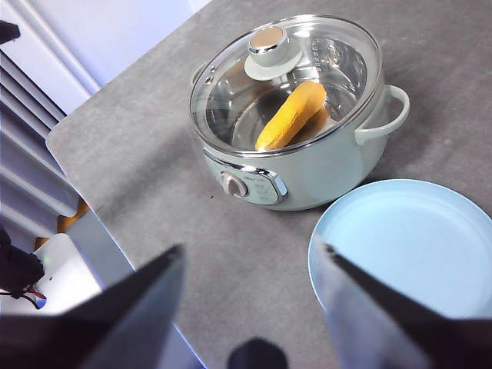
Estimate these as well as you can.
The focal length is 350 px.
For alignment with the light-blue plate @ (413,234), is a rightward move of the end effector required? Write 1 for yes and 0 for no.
1
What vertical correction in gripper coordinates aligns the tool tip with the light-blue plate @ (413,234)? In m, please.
down 0.126 metres
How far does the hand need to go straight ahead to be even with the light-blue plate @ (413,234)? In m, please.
0.234 metres
